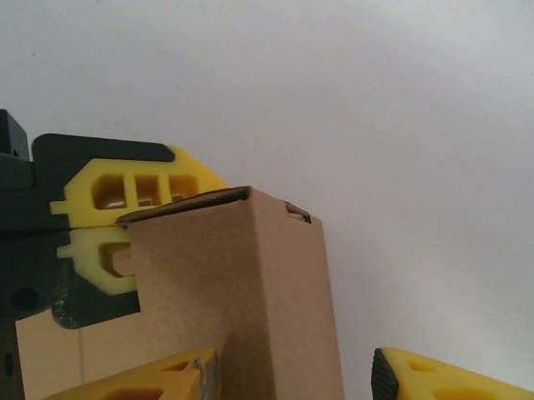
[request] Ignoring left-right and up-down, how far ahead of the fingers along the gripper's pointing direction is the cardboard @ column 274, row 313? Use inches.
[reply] about 0.5 inches
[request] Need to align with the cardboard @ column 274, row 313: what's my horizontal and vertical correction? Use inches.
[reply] 0.2 inches left, 0.3 inches up
